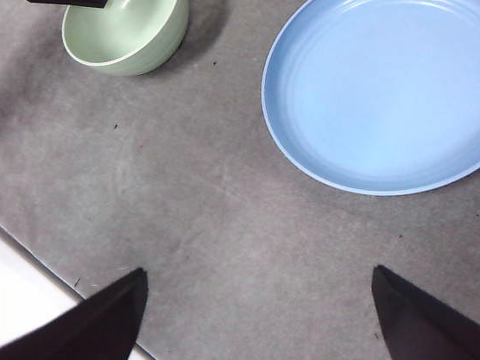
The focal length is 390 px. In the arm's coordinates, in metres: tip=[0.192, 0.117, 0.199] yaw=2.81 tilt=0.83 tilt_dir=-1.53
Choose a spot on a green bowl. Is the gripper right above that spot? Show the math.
Green bowl: at (125, 38)
Spot straight below the gripper: (351, 317)
Gap right in the picture ≈ -0.221 m
Gap up in the picture ≈ 0.299 m
Picture right, in the arm's axes = (cos(yaw), sin(yaw)) = (cos(2.81), sin(2.81)) = (-0.946, 0.326)
Picture up, in the arm's axes = (-sin(yaw), cos(yaw)) = (-0.326, -0.946)
Move = gap right * picture right + gap up * picture up = -0.221 * (-0.946, 0.326) + 0.299 * (-0.326, -0.946) = (0.112, -0.355) m
Goal = tip + move = (0.192, 0.117) + (0.112, -0.355) = (0.304, -0.238) m
Length of the move = sqrt(0.112^2 + (-0.355)^2) = 0.372 m
Lined up (within 0.02 m)? 0.372 >= 0.02, so no
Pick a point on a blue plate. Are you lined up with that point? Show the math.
Blue plate: at (395, 79)
Spot straight below the gripper: (351, 317)
Gap right in the picture ≈ 0.052 m
Gap up in the picture ≈ 0.181 m
Picture right, in the arm's axes = (cos(yaw), sin(yaw)) = (cos(2.81), sin(2.81)) = (-0.946, 0.326)
Picture up, in the arm's axes = (-sin(yaw), cos(yaw)) = (-0.326, -0.946)
Move = gap right * picture right + gap up * picture up = 0.052 * (-0.946, 0.326) + 0.181 * (-0.326, -0.946) = (-0.108, -0.154) m
Goal = tip + move = (0.192, 0.117) + (-0.108, -0.154) = (0.084, -0.037) m
Length of the move = sqrt((-0.108)^2 + (-0.154)^2) = 0.188 m
Lined up (within 0.02 m)? 0.188 >= 0.02, so no
